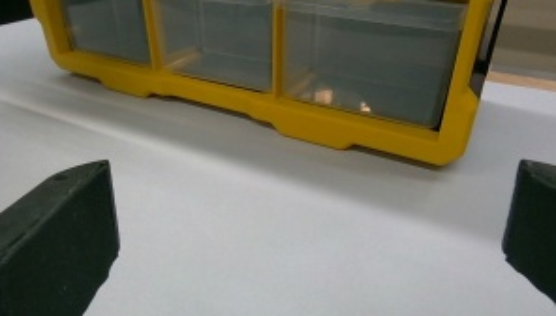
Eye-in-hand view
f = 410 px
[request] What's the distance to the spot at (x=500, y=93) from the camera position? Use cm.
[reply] 37.9 cm
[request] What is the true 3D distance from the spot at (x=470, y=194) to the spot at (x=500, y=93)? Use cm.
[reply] 17.9 cm
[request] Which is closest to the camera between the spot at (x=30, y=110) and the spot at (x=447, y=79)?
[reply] the spot at (x=447, y=79)
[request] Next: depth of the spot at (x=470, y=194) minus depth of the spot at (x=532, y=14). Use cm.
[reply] -95.7 cm
